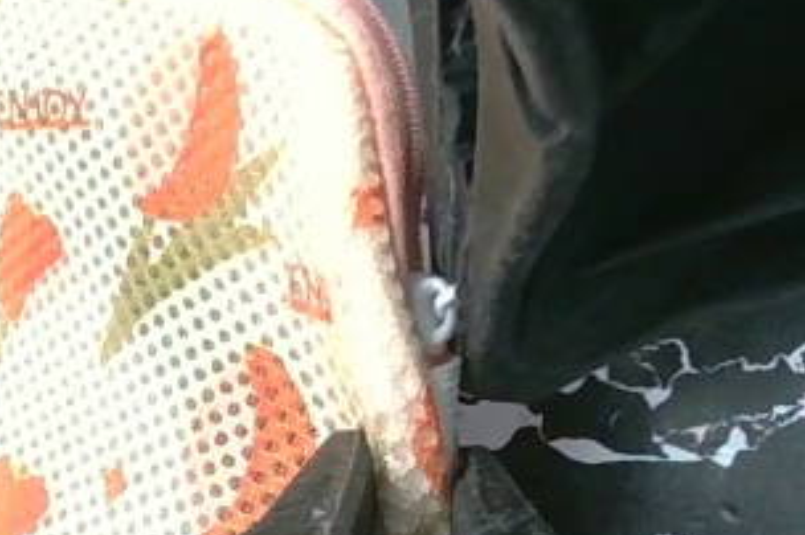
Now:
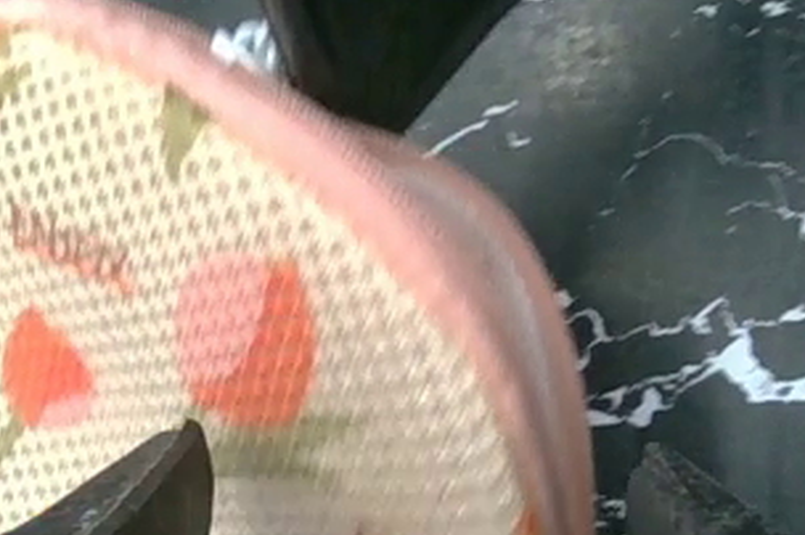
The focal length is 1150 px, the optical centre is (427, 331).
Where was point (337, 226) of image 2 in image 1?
moved
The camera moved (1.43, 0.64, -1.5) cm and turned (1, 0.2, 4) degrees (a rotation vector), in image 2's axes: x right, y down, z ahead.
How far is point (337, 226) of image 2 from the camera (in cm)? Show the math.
Same point in image 1: it moved, so can't triangulate
Estimated depth ≈ 13.4 cm
